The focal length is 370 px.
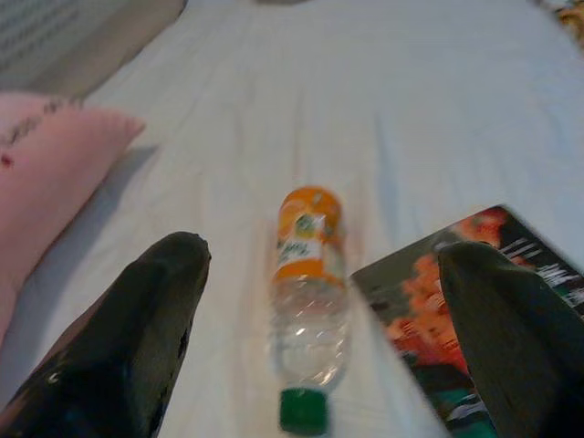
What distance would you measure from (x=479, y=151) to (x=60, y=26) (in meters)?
0.73

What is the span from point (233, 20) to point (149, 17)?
20.2 centimetres

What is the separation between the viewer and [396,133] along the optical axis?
0.46 m

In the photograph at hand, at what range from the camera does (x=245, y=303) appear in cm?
32.7

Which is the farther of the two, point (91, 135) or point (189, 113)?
point (189, 113)

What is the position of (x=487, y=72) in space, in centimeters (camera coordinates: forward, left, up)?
(52.3, -27.7, 20.9)

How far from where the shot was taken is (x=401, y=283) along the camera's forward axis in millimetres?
301

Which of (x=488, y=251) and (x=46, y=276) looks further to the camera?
(x=46, y=276)

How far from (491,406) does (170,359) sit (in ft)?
0.22

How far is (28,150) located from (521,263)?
17.84 inches

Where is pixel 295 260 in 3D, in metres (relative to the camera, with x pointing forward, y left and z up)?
(0.299, -0.002, -0.032)

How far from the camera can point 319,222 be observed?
0.32m

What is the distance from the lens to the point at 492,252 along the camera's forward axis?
0.288 feet

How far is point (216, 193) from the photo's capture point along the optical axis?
449 mm

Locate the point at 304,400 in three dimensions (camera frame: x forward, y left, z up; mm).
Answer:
(239, -7, -116)

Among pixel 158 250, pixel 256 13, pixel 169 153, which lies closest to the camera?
pixel 158 250

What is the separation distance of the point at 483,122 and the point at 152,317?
47.4cm

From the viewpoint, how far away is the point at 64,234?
0.45 metres

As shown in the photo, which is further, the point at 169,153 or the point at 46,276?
the point at 169,153

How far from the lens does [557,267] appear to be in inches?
10.90

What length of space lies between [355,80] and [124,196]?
38.2cm

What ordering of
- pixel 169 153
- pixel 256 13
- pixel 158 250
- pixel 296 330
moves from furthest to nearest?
pixel 256 13, pixel 169 153, pixel 296 330, pixel 158 250

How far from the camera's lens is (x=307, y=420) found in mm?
232
